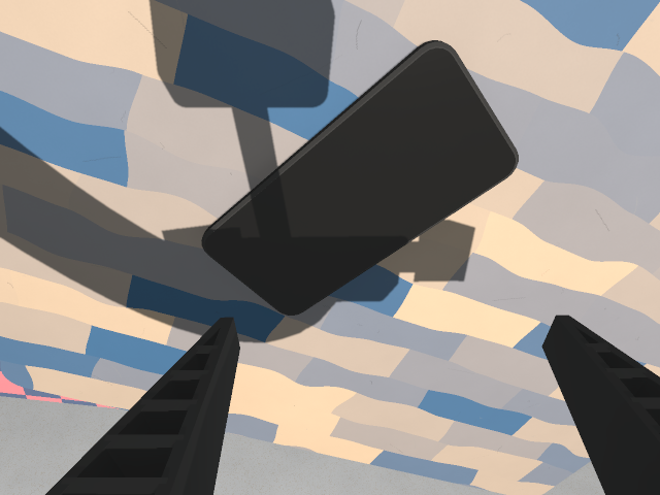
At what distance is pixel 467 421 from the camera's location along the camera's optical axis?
0.302m

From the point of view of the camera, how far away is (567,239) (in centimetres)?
21.2

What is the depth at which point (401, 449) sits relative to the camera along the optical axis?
323mm

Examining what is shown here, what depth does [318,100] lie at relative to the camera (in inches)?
6.80

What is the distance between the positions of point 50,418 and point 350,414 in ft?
1.734

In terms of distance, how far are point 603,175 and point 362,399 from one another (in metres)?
0.204

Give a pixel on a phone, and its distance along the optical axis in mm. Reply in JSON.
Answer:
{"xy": [366, 183], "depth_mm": 185}

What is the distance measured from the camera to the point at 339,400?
0.288 metres

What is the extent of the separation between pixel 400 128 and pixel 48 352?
0.261 m

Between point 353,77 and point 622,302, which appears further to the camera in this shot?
point 622,302

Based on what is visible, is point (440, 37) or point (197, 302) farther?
point (197, 302)

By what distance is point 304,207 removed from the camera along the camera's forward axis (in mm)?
192

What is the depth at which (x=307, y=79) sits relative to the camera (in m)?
0.168

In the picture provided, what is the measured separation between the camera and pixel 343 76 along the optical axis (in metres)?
0.167

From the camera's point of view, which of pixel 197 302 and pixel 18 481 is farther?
pixel 18 481

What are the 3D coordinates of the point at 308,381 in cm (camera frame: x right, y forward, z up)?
(-1.5, 27.6, -9.2)

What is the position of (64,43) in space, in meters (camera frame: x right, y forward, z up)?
(-0.107, 0.161, 0.082)

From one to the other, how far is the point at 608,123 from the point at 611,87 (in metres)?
0.016
